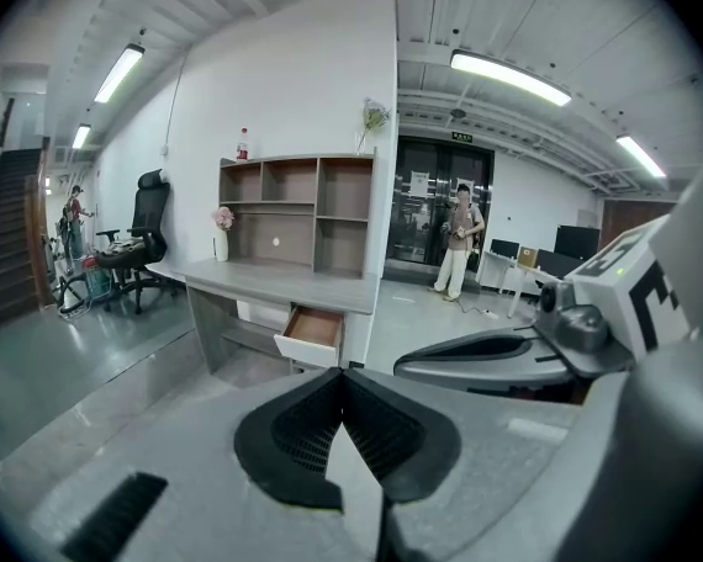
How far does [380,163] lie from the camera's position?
81.0 cm

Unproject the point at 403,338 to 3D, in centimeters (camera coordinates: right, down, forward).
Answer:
(49.1, 53.7, 167.7)

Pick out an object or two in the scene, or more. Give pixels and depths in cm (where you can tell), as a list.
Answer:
- person (459, 240): 238.3 cm
- black office chair (143, 240)

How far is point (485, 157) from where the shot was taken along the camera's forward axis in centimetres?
267.6

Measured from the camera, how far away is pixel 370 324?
1.137 meters

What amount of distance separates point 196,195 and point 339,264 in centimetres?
123.6

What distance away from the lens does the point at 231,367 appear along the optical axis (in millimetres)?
1076

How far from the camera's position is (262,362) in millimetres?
1183

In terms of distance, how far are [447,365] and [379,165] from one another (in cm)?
94.2

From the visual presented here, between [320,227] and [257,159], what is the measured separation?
49.4cm

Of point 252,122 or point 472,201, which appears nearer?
point 252,122

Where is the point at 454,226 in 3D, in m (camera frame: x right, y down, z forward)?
(1.455, -0.766, 2.391)

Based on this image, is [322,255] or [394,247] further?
[394,247]

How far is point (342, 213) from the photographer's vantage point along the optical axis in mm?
919

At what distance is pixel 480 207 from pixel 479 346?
3952 millimetres

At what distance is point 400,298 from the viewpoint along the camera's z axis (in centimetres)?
253.3

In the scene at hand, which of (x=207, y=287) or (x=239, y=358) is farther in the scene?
(x=239, y=358)

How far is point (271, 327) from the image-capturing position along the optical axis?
4.016 feet
